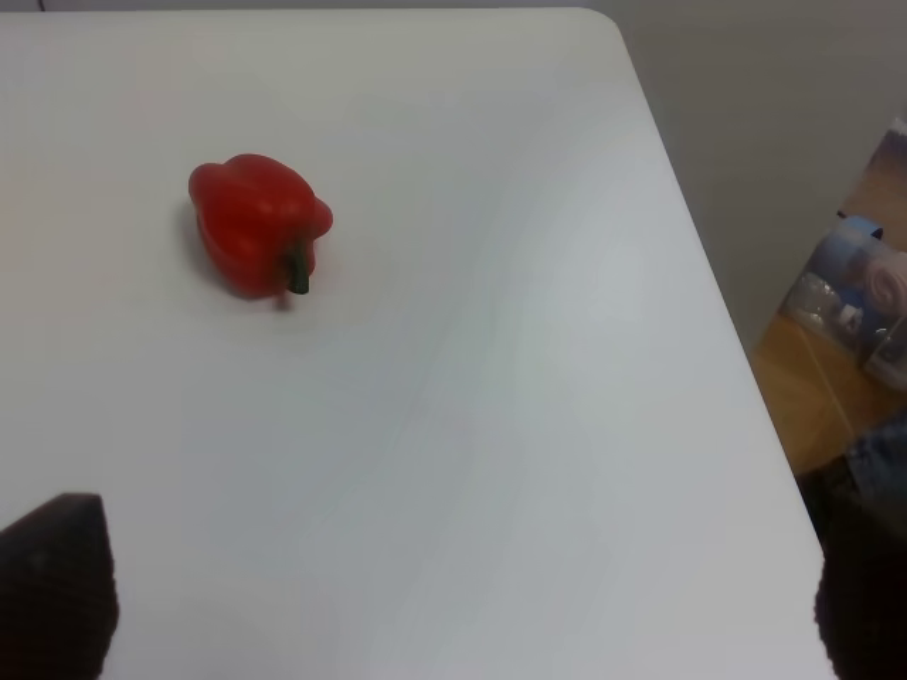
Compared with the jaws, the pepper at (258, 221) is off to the left.
